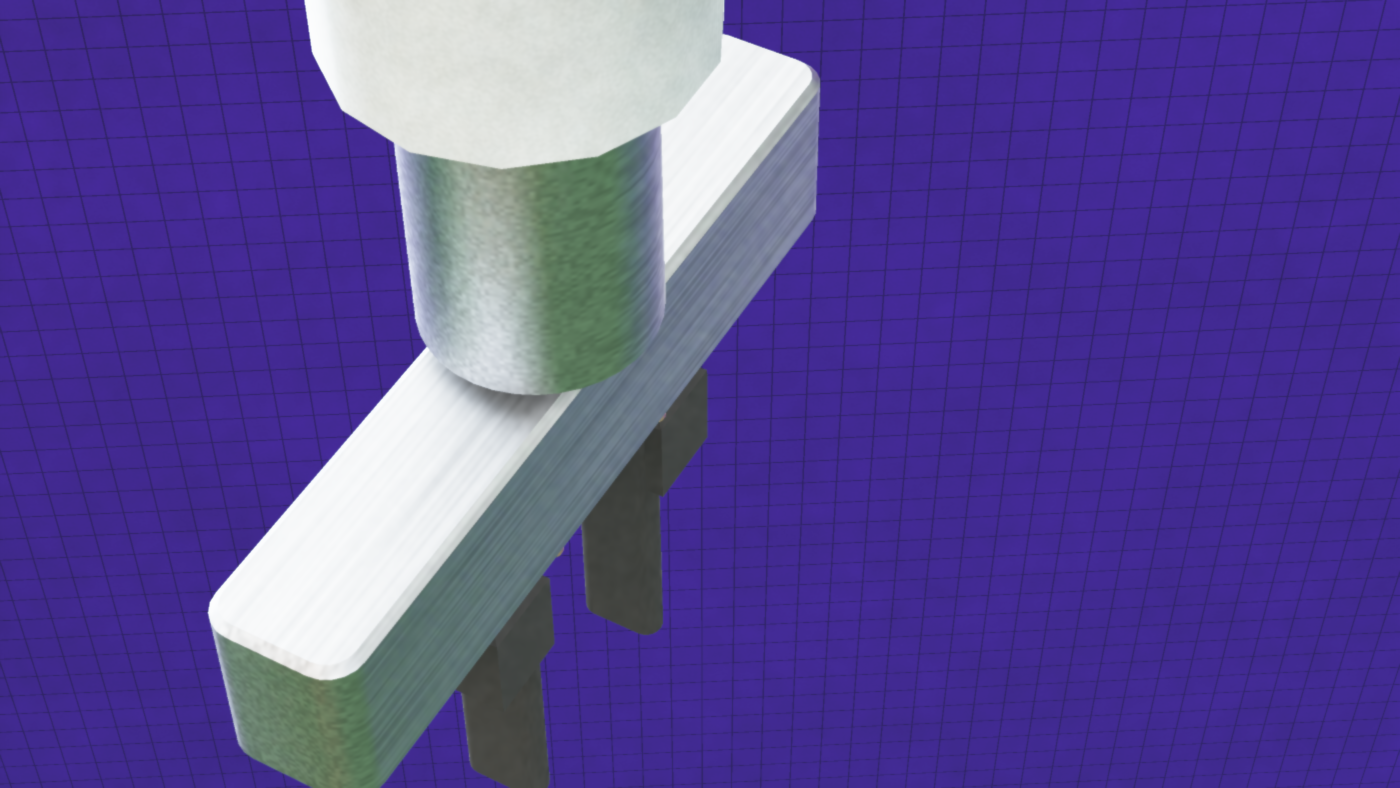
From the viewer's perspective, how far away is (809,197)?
48.9cm

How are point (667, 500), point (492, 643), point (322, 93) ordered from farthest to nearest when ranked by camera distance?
point (667, 500), point (322, 93), point (492, 643)

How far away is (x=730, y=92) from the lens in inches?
18.53

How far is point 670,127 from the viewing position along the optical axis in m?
0.465

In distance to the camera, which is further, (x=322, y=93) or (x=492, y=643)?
(x=322, y=93)

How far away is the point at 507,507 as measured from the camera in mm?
417

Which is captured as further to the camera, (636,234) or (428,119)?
(636,234)

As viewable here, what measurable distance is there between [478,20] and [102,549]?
536 millimetres

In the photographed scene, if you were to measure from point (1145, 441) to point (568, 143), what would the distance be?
500 mm

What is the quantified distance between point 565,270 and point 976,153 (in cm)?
36.0

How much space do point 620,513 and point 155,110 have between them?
0.897ft

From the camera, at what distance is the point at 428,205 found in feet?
1.303

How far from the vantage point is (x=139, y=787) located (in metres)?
0.956

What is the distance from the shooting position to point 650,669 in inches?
36.19

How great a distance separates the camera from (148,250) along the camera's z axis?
75.4 cm

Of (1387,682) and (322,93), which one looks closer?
(322,93)

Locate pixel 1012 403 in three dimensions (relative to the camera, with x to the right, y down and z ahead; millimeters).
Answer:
(95, 3, 824)

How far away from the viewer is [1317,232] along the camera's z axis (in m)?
0.775

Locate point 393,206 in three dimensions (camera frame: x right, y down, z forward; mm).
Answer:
(-85, -52, 746)

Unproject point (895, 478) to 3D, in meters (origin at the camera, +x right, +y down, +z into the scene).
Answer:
(0.061, 0.027, 0.849)

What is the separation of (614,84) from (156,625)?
55.9 centimetres

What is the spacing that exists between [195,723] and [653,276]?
0.553m

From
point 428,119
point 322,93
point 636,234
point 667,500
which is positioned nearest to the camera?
point 428,119
